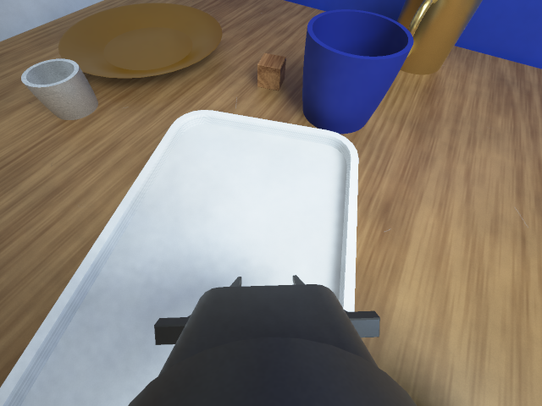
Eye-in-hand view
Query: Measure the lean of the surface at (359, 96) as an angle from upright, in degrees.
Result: Roughly 5 deg
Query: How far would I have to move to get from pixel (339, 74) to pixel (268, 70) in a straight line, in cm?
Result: Roughly 12 centimeters
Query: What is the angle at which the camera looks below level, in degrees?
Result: Roughly 58 deg
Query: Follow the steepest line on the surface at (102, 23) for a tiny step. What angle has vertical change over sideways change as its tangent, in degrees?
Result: Roughly 22 deg
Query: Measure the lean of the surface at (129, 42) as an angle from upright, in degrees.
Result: Roughly 90 deg
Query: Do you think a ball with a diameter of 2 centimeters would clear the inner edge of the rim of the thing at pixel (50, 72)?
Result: Yes
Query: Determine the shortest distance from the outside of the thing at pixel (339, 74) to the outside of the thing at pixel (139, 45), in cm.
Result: Roughly 14 centimeters
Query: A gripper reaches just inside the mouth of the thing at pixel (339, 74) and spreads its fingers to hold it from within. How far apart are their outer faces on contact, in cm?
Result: Roughly 9 centimeters
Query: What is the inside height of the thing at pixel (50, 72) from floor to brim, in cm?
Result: Roughly 4 centimeters
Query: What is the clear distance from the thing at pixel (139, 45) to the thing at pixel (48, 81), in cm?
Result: Roughly 1 centimeter
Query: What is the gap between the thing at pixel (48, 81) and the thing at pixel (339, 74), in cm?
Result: Roughly 24 centimeters
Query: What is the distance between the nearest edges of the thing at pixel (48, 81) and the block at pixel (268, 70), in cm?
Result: Roughly 20 centimeters
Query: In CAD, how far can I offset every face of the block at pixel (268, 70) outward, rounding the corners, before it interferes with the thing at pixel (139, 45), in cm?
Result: Roughly 7 centimeters
